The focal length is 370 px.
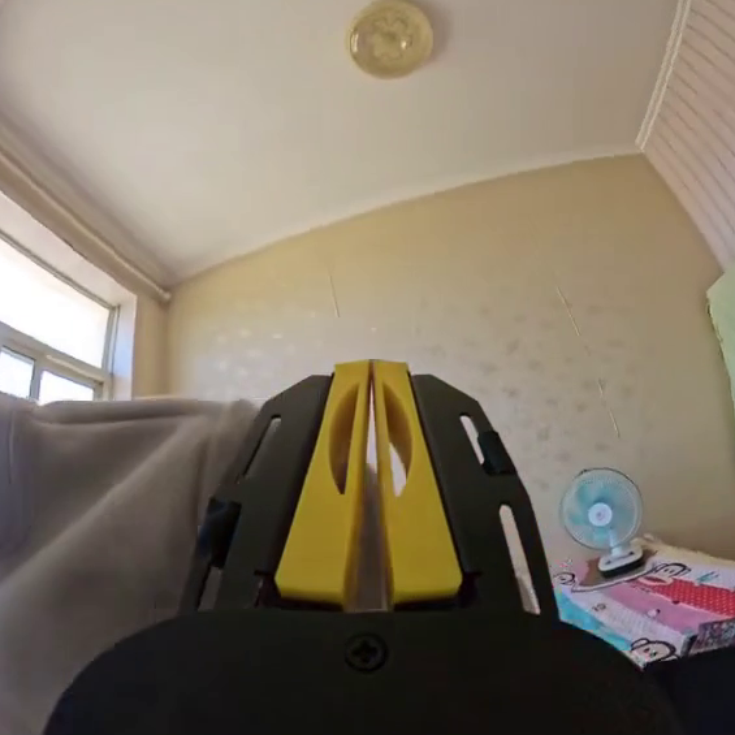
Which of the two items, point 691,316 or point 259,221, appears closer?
point 691,316

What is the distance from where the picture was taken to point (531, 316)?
194.5cm

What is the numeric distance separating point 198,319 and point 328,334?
43.12 inches

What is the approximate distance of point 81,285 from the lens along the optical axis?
2247 millimetres

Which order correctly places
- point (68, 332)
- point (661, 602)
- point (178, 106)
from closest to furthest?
1. point (661, 602)
2. point (178, 106)
3. point (68, 332)

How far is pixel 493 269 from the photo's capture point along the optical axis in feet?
6.782

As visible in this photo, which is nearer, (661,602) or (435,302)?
(661,602)

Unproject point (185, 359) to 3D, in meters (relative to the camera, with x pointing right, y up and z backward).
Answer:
(-1.349, 0.060, -2.518)

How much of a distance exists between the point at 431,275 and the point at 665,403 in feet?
5.104

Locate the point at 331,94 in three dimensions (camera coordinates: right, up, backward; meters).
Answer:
(-0.192, 1.437, -1.615)

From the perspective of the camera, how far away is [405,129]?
1.877m

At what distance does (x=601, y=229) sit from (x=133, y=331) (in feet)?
10.724

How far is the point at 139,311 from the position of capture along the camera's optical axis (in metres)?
2.457

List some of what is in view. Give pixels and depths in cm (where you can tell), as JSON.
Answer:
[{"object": "small fan", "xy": [601, 517], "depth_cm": 140.3}, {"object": "shirt", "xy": [66, 541]}]

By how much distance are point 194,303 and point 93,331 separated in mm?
835

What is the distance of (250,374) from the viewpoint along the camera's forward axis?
2320mm

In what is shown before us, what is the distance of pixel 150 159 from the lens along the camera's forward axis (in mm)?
1748

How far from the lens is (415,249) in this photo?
223.3 centimetres
